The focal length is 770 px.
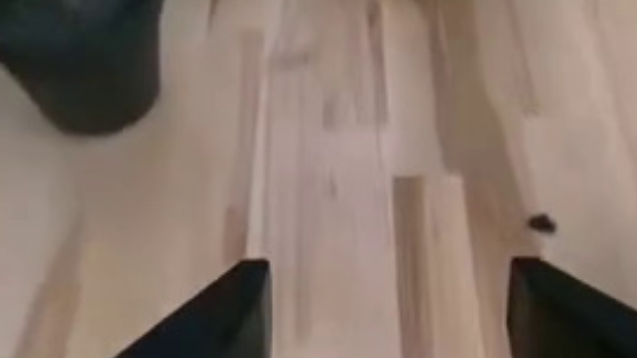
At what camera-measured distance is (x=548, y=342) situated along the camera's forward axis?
9.0 cm

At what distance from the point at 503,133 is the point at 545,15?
0.405 ft

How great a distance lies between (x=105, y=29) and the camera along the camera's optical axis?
17.59 inches

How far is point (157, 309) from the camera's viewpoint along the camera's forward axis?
438 mm

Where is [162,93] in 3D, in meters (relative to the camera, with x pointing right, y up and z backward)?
(-0.109, 0.060, -0.539)

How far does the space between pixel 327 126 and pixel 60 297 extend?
0.20 m

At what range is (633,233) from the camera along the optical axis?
1.489ft

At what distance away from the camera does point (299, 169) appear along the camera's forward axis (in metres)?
0.49

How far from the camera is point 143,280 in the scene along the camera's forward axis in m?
0.45

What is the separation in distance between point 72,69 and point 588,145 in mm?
327

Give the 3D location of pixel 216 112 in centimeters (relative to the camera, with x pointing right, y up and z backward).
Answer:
(-6.9, 4.6, -52.6)

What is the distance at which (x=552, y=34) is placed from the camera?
558 mm

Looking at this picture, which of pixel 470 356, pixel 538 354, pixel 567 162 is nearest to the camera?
pixel 538 354

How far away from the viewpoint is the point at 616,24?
1.839 feet

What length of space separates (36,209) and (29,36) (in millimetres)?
109

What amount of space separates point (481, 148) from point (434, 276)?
0.333 ft

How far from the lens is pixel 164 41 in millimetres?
570

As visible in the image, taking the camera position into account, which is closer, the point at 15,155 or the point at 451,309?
the point at 451,309

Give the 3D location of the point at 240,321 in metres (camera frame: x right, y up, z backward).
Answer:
(-0.008, -0.015, -0.082)

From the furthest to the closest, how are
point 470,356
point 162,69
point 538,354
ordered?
point 162,69 → point 470,356 → point 538,354

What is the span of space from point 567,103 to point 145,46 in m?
0.28

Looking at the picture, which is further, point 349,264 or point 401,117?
point 401,117

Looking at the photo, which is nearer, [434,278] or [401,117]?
[434,278]
